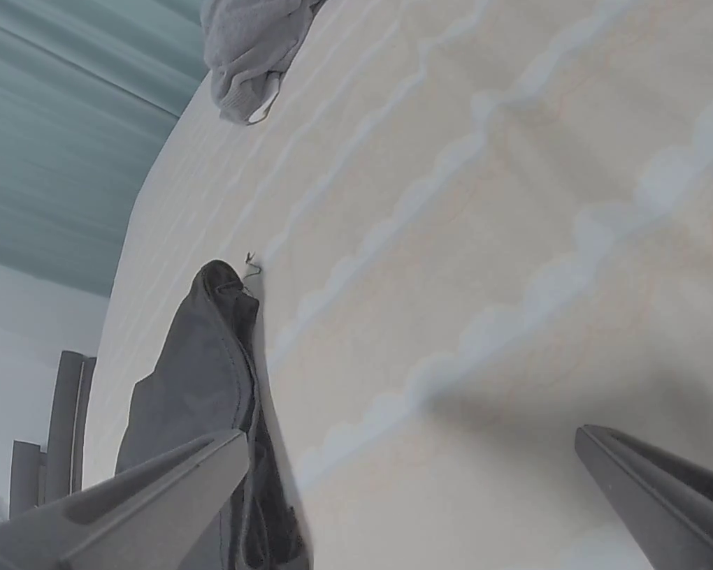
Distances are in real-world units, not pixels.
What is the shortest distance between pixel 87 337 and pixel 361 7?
277.4 centimetres

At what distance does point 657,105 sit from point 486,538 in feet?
0.501

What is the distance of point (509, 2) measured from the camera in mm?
148

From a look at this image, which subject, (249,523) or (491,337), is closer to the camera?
(491,337)

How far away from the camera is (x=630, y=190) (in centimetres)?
9.1

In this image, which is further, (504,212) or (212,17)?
(212,17)

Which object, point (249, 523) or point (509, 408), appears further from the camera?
point (249, 523)

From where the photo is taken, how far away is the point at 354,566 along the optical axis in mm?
131

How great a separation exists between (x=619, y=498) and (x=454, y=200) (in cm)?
12.0

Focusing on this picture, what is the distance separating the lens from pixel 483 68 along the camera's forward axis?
150 mm

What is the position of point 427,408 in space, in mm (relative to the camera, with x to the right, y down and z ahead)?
(25, 46, 128)

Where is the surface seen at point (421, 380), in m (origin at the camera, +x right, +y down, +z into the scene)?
(0.024, 0.036, 0.134)

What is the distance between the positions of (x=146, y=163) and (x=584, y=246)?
206.6 centimetres

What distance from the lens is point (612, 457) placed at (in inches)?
2.55

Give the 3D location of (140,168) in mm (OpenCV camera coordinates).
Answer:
(-1146, -583, 1712)

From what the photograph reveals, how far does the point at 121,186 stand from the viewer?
1.766 m

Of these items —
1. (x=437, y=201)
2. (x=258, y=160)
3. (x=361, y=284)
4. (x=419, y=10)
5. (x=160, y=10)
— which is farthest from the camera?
(x=160, y=10)

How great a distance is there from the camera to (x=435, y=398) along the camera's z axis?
127 millimetres

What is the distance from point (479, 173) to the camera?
138 millimetres

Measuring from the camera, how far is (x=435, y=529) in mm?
111

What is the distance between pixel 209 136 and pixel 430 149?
1.797 feet

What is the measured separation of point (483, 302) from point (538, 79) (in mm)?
97

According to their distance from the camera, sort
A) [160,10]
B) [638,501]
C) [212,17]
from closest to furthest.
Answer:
1. [638,501]
2. [212,17]
3. [160,10]
